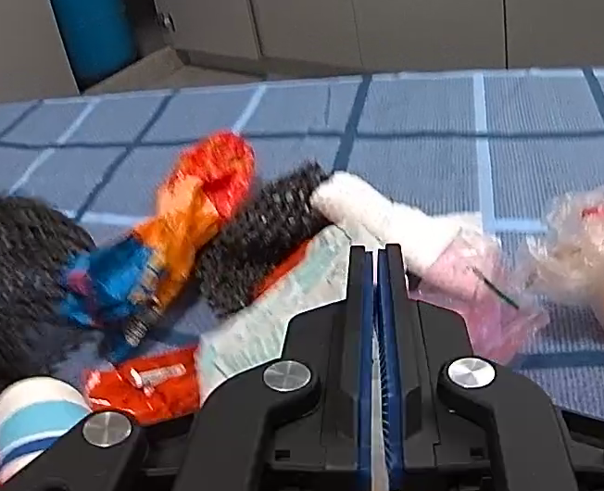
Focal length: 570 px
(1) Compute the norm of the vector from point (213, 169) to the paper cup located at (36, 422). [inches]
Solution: Roughly 8.0 inches.
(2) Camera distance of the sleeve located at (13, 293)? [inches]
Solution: Roughly 10.9 inches.
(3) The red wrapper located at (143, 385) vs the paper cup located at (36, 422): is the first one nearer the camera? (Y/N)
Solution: N.
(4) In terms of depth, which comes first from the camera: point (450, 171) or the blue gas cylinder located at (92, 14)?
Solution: Point (450, 171).
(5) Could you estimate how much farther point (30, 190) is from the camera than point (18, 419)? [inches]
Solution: Roughly 10.9 inches.
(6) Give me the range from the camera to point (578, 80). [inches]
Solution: Roughly 18.2 inches.
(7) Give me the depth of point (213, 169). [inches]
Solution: Roughly 14.5 inches.
